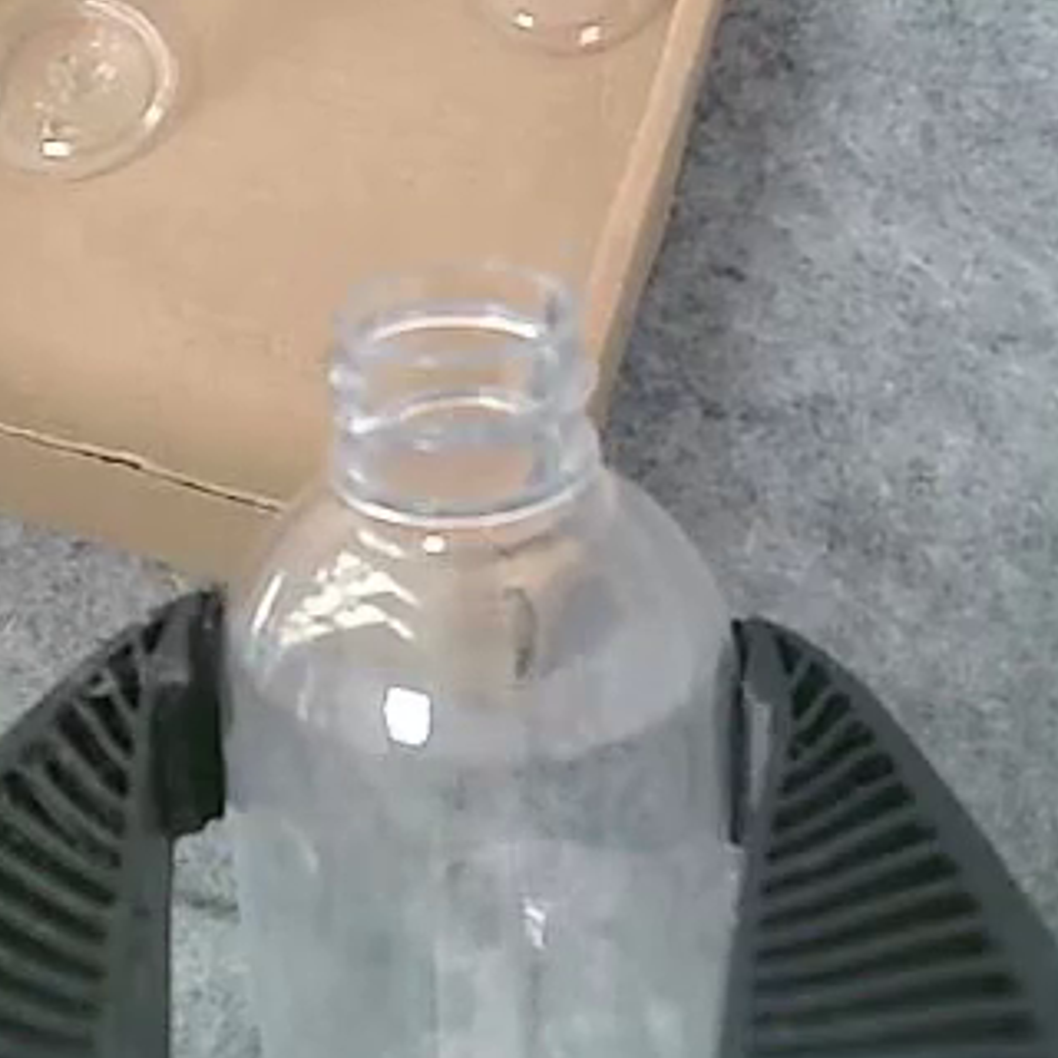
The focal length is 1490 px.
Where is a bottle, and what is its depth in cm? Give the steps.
Pixel: (477, 705)
Endpoints: (226, 744), (728, 733)
Size in pixels = sqrt((728 - 226)**2 + (744 - 733)**2) = 502 px
Actual size ~ 4.5 cm
Depth = focal length * actual size / size in pixels = 1490 * 4.5 / 502 = 13.4 cm
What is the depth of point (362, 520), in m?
0.13
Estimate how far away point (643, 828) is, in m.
0.13
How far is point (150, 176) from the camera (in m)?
0.27
